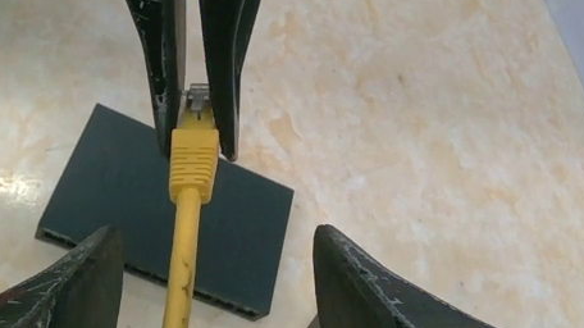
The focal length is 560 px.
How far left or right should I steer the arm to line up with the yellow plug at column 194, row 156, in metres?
Left 0.007 meters
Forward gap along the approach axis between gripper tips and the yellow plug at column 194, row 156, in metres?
About 0.018 meters
